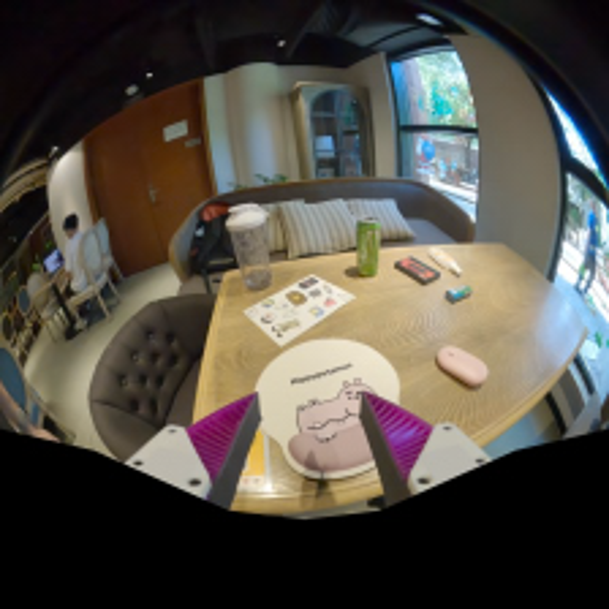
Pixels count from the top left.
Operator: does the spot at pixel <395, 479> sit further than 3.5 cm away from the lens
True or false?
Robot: True.
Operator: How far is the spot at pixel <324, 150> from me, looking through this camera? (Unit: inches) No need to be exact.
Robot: 88 in.
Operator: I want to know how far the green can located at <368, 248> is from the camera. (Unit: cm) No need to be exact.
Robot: 56 cm.
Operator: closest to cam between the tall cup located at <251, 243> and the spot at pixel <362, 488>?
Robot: The spot at pixel <362, 488>.
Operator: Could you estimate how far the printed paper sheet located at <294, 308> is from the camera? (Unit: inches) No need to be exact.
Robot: 21 in.
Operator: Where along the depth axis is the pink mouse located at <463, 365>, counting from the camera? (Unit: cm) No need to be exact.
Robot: 33 cm.
